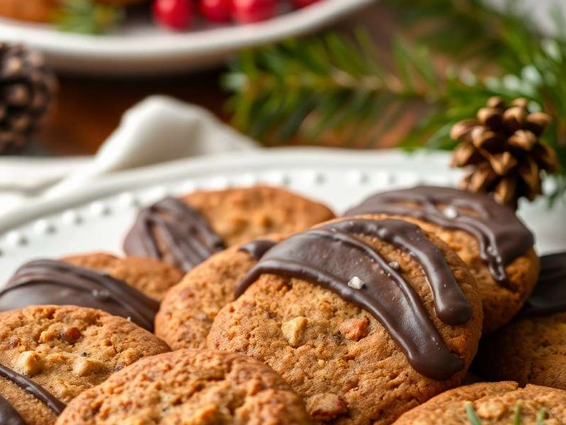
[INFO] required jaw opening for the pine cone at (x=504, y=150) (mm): 31
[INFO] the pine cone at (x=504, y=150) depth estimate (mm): 481
